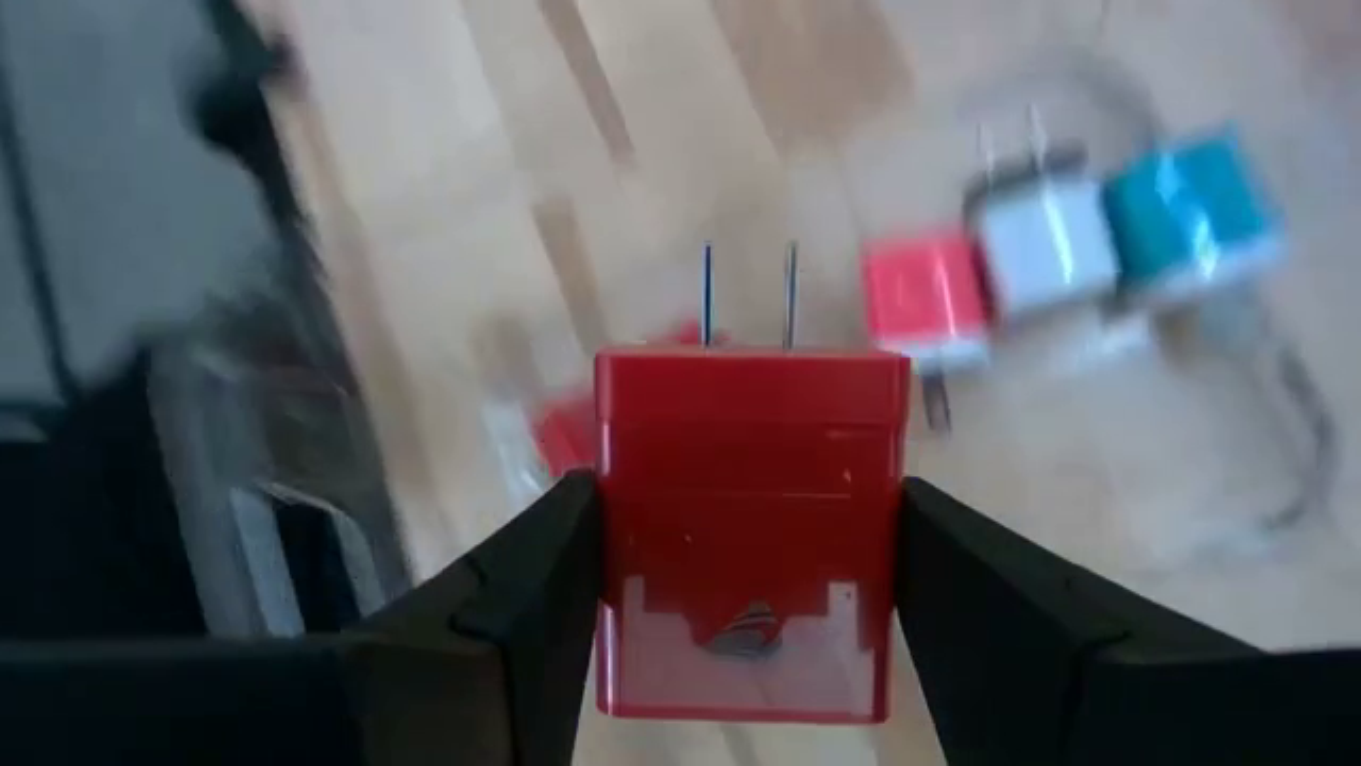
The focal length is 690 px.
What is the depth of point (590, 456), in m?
0.190
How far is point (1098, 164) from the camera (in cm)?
19.6
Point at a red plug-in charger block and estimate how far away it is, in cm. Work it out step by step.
Position in the image: (749, 467)
Edges: (745, 720), (753, 352)
Size in pixels = √((753 - 745)² + (720 - 352)²) = 368 px
Actual size ≈ 5.4 cm
Depth = focal length · actual size / size in pixels = 690 · 5.4 / 368 = 10.1 cm
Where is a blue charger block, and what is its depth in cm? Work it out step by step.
Position in the image: (1194, 220)
Edges: (1161, 149), (1212, 287)
Size in pixels = √((1212 - 1161)² + (287 - 149)²) = 147 px
Actual size ≈ 3.4 cm
Depth = focal length · actual size / size in pixels = 690 · 3.4 / 147 = 16.0 cm
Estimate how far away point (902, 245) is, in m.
0.181
